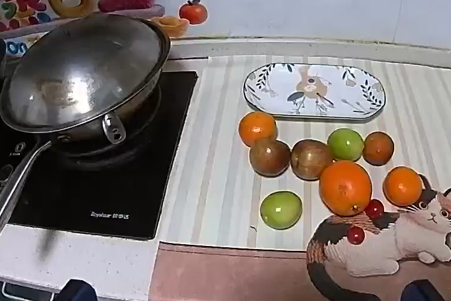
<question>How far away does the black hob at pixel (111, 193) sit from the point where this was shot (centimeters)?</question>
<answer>The camera is 58.6 cm from the black hob at pixel (111, 193).</answer>
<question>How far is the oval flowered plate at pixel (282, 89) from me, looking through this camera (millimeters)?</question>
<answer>About 715 mm.</answer>
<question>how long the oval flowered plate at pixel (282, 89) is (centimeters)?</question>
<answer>Around 28.1 cm, longest side.</answer>
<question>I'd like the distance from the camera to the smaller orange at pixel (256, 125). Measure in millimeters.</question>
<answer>I'd estimate 609 mm.</answer>
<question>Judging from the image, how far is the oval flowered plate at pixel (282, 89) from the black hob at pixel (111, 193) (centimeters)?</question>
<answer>roughly 37.8 cm</answer>
